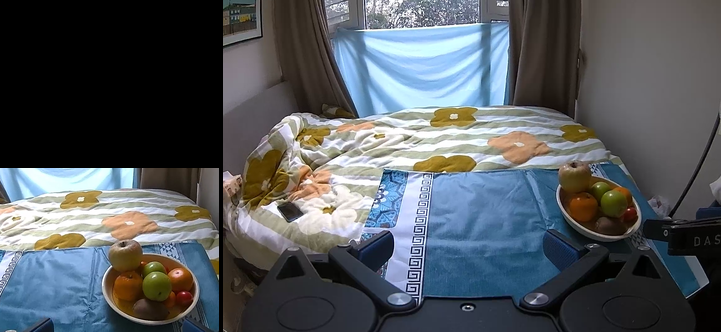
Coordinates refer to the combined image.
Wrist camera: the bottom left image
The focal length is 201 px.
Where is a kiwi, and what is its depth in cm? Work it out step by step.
Location: (150, 309)
Edges: (133, 306), (168, 315)
Apparent span = sqrt((168 - 133)^2 + (315 - 306)^2) = 36 px
Real span ≈ 6.6 cm
Distance from the camera = focal length * real span / apparent span = 201 * 6.6 / 36 = 36.8 cm
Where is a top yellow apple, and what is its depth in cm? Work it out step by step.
Location: (125, 255)
Edges: (108, 259), (142, 252)
Apparent span = sqrt((142 - 108)^2 + (259 - 252)^2) = 35 px
Real span ≈ 7.2 cm
Distance from the camera = focal length * real span / apparent span = 201 * 7.2 / 35 = 41.3 cm
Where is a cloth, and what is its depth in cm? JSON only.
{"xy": [66, 295], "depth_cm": 43.6}
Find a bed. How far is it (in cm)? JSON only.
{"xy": [87, 220], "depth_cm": 108.7}
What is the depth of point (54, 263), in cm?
52.5
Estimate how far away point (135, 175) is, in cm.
156.3
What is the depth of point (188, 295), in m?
0.375
